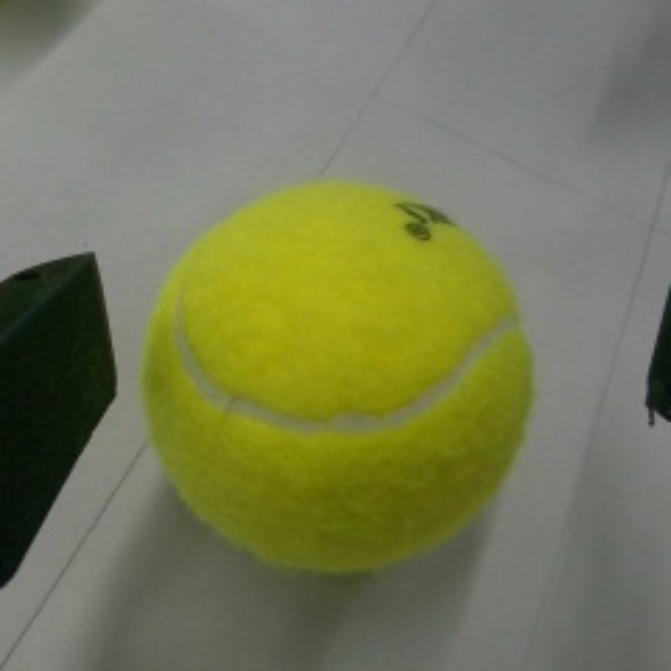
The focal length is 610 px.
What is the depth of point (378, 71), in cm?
19.0
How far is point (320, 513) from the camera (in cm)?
8.2
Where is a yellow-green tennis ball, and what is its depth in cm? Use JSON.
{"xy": [336, 370], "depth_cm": 7.8}
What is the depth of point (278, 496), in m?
0.082
